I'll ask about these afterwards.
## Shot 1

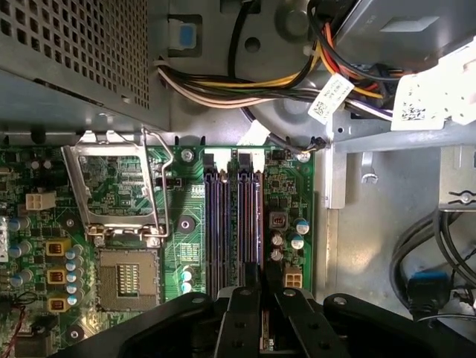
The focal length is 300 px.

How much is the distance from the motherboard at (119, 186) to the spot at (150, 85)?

approximately 2.7 in

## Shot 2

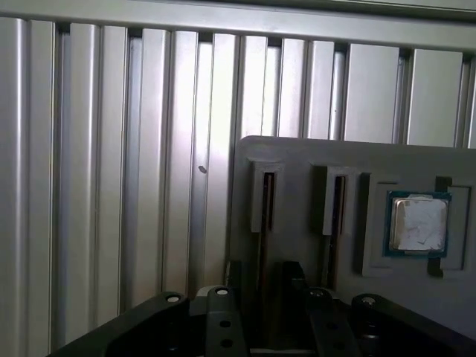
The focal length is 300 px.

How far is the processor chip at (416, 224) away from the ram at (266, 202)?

approximately 3.4 in

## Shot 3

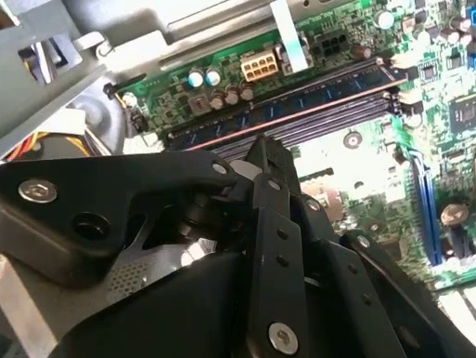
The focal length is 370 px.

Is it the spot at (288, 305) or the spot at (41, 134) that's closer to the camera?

the spot at (288, 305)

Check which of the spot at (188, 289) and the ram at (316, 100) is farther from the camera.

the ram at (316, 100)

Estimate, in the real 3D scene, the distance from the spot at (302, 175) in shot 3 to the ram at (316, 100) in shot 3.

approximately 2.8 in

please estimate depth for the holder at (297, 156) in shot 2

approximately 6.5 in

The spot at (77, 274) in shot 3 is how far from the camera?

approximately 2.7 in

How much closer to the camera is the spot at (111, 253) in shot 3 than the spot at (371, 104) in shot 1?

3.7 in

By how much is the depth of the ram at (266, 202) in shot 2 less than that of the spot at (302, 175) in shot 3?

3.7 in

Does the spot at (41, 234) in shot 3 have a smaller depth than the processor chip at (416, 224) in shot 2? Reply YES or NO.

YES

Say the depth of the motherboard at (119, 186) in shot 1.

approximately 7.3 in

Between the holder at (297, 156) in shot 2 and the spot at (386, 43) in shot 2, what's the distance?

approximately 3.4 in

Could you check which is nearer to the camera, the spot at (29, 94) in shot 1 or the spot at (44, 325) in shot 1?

the spot at (29, 94) in shot 1

